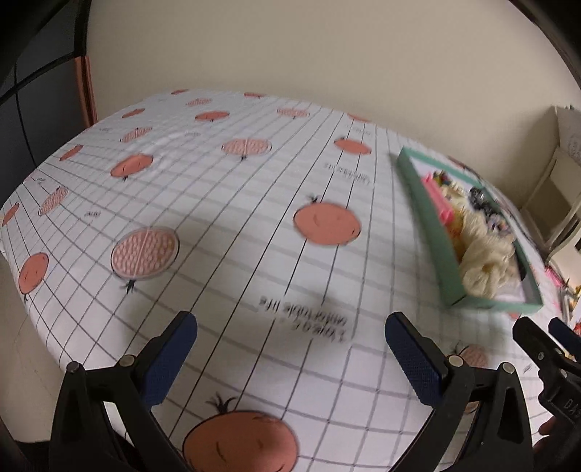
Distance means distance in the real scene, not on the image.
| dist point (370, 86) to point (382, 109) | 7.2 cm. |
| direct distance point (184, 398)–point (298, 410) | 7.4 cm. |
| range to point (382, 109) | 47.5 cm. |
